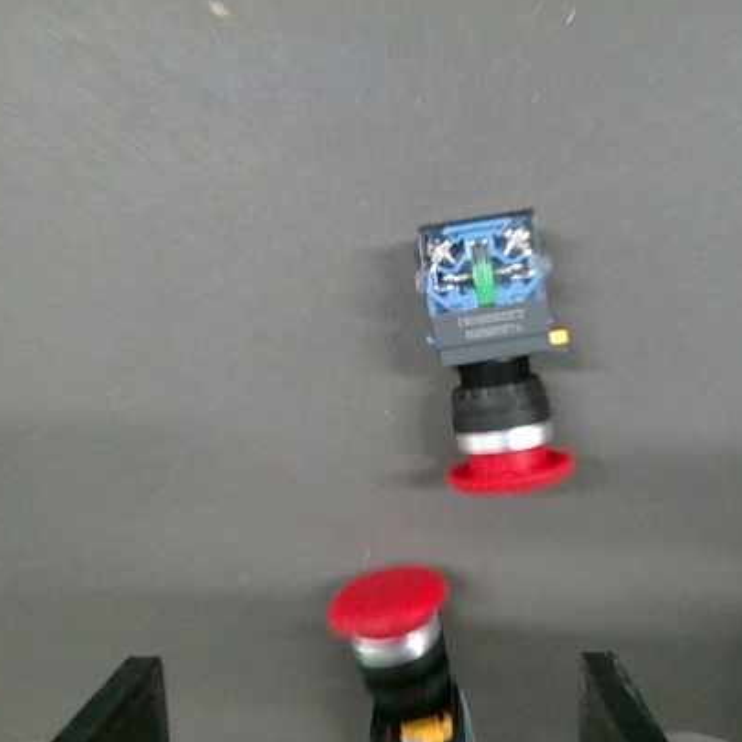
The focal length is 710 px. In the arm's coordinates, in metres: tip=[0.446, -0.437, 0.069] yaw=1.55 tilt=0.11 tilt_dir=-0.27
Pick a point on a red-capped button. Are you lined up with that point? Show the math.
Red-capped button: pixel (387, 603)
Where the gripper would land: (391, 598)
Gap right in the image ≈ -0.002 m
Gap up in the image ≈ -0.002 m
Image right, in the arm's axes = (cos(yaw), sin(yaw)) = (cos(1.55), sin(1.55)) = (0.021, 1.000)
Image up, in the arm's axes = (-sin(yaw), cos(yaw)) = (-1.000, 0.021)
Move = gap right · image right + gap up · image up = -0.002 · (0.021, 1.000) + (-0.002) · (-1.000, 0.021) = (0.002, -0.002) m
Target = tip + move = (0.446, -0.437) + (0.002, -0.002) = (0.448, -0.439) m
Length of the move = √(0.002² + (-0.002)²) = 0.003 m
Lined up (within 0.02 m)? 0.003 < 0.02, so yes
